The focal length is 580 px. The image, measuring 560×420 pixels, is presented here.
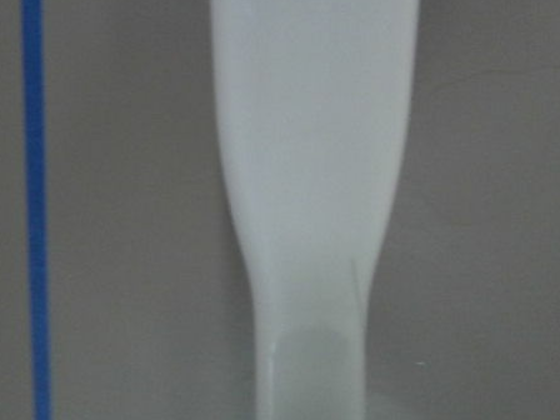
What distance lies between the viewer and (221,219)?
27.8 centimetres

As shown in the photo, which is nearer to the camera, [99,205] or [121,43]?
[121,43]

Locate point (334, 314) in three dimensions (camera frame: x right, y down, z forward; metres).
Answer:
(0.016, 0.031, 0.172)

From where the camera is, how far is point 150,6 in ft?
0.818

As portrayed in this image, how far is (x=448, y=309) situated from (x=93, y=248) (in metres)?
0.177

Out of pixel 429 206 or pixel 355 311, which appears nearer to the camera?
pixel 355 311

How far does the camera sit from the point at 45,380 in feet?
1.025

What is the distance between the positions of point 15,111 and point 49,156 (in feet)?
0.086

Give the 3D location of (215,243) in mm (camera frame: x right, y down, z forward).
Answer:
(-32, 16, 282)

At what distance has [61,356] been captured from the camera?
12.08 inches

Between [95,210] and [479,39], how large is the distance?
0.192 metres

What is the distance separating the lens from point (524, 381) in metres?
0.293

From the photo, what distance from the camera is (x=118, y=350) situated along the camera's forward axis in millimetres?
303

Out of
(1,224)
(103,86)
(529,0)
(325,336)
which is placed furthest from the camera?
(1,224)

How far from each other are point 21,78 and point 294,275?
175mm

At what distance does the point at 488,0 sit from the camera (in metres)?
0.241

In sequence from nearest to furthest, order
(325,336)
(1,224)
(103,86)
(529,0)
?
(325,336)
(529,0)
(103,86)
(1,224)

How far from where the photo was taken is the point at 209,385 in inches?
12.04

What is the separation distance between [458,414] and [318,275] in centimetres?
17.4

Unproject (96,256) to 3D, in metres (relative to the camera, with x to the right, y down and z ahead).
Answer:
(-0.092, 0.024, 0.288)

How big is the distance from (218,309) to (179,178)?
7.0cm

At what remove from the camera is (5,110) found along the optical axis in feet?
0.880

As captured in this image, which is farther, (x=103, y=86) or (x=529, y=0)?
(x=103, y=86)
